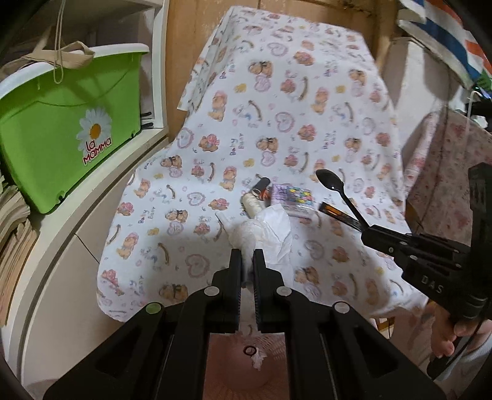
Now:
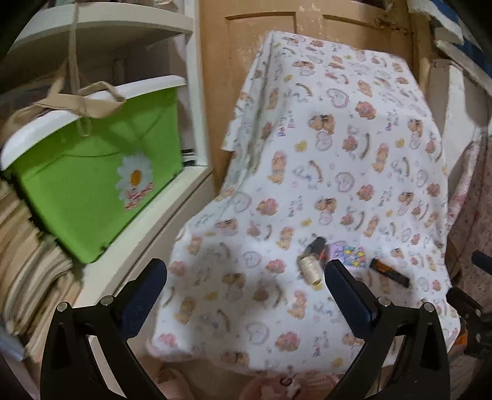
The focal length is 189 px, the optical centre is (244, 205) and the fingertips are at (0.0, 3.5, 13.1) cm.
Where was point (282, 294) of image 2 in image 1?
[224, 228]
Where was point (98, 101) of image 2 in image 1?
[73, 54]
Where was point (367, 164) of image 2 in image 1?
[307, 105]
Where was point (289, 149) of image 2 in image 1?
[229, 90]
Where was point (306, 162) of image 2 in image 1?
[245, 102]
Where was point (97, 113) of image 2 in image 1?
[70, 64]
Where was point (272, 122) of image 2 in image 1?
[218, 71]
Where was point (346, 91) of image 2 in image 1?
[287, 45]
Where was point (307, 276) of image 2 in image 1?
[249, 211]
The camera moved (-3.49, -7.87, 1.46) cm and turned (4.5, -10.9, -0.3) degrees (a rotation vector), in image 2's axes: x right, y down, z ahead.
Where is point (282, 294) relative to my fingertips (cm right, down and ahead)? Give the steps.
Same point in image 1: (224, 228)
Lens distortion: too large to triangulate
Estimated depth ≈ 25.9 cm
Right of the camera ≈ 5.7 cm
Down from the camera ≈ 13.5 cm
From the fingertips = (right, down, depth) - fingertips = (5.7, 13.5, 25.9) - (0.0, 3.5, 13.1) = (5.7, 10.0, 12.8) cm
Between the fingers? no
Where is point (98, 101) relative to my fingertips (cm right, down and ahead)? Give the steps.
Same point in image 1: (73, 54)
Lens distortion: too large to triangulate
Estimated depth ≈ 16.7 cm
Right of the camera ≈ -19.7 cm
Down from the camera ≈ -14.0 cm
From the fingertips = (right, down, depth) - fingertips = (-19.7, -14.0, 16.7) - (0.0, 3.5, 13.1) = (-19.7, -17.5, 3.6) cm
Between the fingers? no
